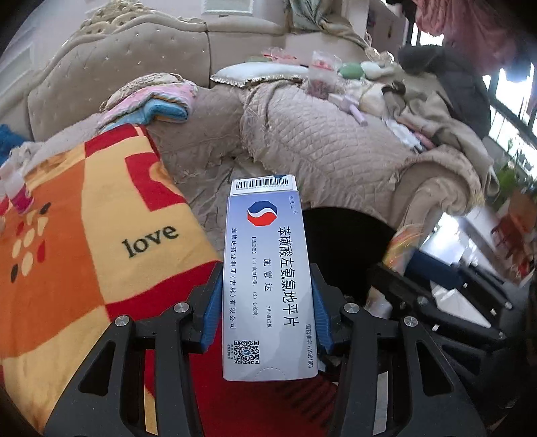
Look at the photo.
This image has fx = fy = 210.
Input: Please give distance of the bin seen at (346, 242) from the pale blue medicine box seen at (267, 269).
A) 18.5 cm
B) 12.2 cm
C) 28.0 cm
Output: A
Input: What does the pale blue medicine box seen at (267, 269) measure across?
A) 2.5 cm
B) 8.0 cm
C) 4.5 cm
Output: C
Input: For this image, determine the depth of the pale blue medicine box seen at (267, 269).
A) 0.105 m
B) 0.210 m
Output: A
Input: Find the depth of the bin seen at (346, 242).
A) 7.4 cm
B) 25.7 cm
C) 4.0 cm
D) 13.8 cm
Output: B
